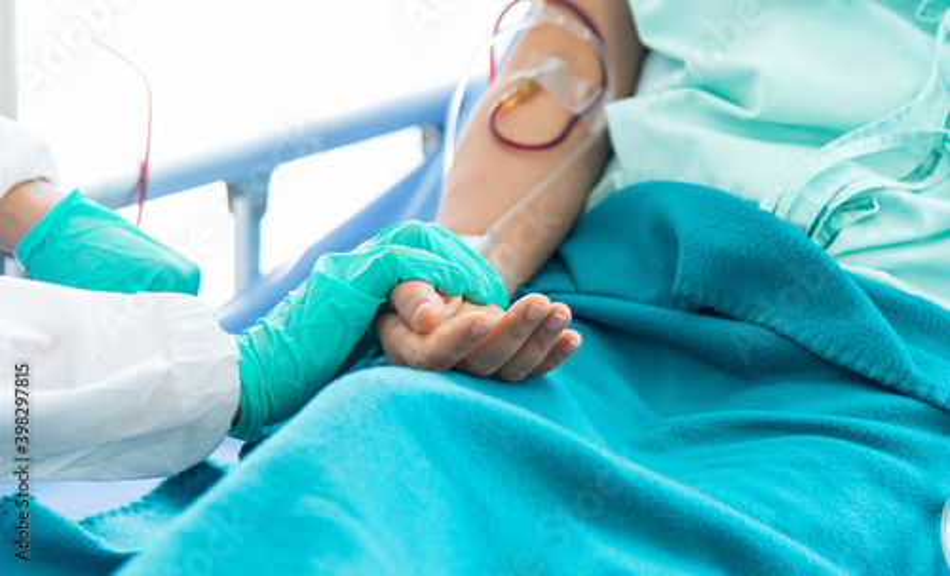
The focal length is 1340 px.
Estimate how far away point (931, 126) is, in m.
1.037
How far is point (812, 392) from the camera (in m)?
0.911
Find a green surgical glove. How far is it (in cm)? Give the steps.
Position in the image: (346, 316)
Edge pixels: (230, 432), (456, 238)
Size in pixels = sqrt((456 - 230)^2 + (432 - 238)^2) = 298 px
True size: about 20.0 cm
Depth = focal length * true size / size in pixels = 1340 * 20.0 / 298 = 89.9 cm
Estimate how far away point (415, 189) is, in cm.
131.3
